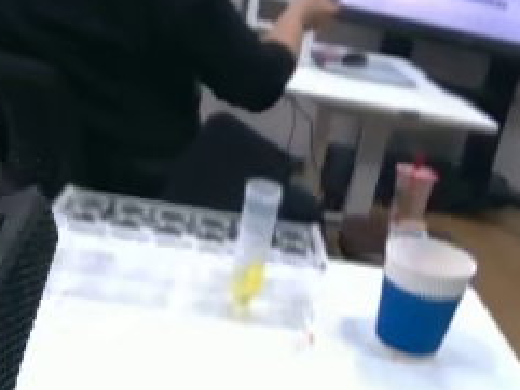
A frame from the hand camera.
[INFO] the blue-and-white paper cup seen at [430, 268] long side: 100 millimeters
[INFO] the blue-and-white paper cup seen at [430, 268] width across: 62 millimeters
